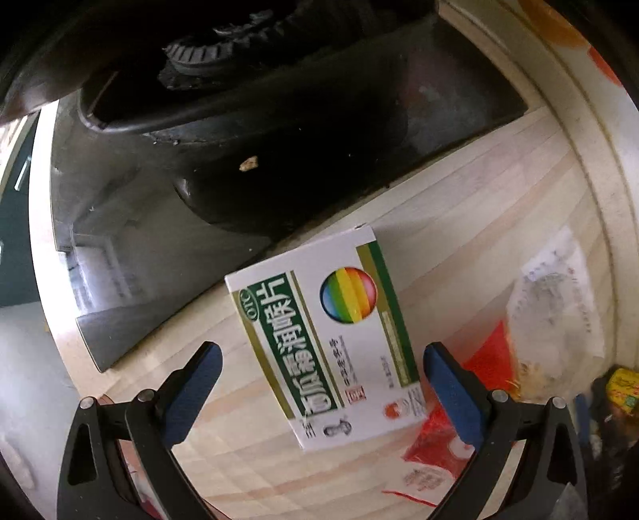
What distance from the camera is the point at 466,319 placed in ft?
0.486

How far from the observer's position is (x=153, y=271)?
150mm

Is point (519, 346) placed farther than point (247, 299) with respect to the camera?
Yes

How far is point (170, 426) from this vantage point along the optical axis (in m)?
0.059

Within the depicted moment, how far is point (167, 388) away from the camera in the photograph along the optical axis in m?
0.071

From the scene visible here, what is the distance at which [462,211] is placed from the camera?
0.485 ft

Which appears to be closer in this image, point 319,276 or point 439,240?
point 319,276

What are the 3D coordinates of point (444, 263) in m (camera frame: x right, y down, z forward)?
(0.081, -0.005, 0.149)

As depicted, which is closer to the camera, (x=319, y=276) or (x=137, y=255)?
(x=319, y=276)

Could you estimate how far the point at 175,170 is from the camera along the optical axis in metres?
0.147

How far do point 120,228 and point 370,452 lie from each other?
26.7 centimetres

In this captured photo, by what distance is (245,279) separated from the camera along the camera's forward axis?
0.110 metres

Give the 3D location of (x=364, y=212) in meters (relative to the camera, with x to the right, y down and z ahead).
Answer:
(0.026, -0.036, 0.148)

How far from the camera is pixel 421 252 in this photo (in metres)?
0.149

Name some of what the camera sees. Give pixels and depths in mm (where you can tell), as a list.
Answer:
- pale wooden counter [459, 224]: 148 mm
- small crumb [249, 163]: 146 mm
- white wall strip [599, 132]

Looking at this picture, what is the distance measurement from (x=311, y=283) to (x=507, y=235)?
0.152 metres

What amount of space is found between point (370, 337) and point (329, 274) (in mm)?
36

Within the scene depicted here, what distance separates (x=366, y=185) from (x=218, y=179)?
0.098 m
